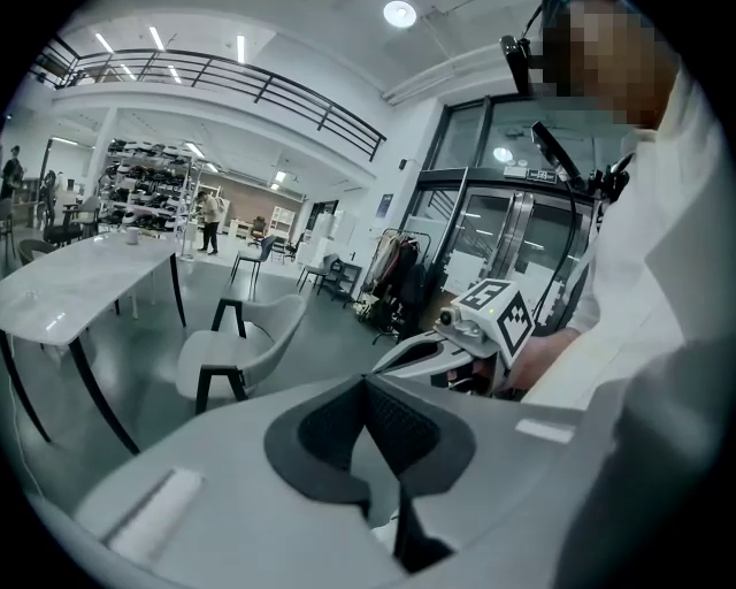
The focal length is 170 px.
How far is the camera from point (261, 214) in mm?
4493

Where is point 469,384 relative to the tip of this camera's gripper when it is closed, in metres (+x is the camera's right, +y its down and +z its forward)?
(0.104, 0.045, 0.046)

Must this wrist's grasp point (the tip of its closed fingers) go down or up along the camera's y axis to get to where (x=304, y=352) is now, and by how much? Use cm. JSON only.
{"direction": "down", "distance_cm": 51.4}

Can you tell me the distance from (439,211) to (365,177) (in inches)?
66.31

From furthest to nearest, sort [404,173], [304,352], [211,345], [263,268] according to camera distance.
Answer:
[263,268], [404,173], [304,352], [211,345]

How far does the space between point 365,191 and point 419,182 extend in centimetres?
126.6

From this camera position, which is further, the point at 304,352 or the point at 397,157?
the point at 397,157

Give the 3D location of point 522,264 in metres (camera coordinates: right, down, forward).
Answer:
(1.651, -0.299, 1.437)

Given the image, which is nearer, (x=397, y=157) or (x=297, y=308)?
(x=297, y=308)

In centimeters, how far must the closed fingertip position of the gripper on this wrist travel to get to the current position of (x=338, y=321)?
236.5

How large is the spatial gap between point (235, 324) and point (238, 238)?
4.407 metres

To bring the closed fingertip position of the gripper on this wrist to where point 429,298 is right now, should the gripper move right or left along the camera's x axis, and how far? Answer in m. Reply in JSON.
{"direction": "right", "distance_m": 0.884}

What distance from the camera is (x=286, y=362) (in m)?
1.333

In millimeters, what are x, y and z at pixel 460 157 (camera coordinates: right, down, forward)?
(1572, -2226, 2205)

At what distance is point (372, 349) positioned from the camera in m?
2.037

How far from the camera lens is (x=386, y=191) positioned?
2.847 m

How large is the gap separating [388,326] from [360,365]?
36.03 inches

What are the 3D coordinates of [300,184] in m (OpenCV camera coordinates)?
(-1.730, -2.934, 4.120)

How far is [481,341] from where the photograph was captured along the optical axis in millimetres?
151

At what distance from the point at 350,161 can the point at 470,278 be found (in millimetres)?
2896

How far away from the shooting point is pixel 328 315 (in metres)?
2.475

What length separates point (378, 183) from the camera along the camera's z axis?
3058 millimetres

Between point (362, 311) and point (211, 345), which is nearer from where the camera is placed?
point (211, 345)

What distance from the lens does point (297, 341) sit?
5.458 feet

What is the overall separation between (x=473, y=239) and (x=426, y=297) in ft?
3.223

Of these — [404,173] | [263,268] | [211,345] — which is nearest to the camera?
[211,345]

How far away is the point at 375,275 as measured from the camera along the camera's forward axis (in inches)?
91.13
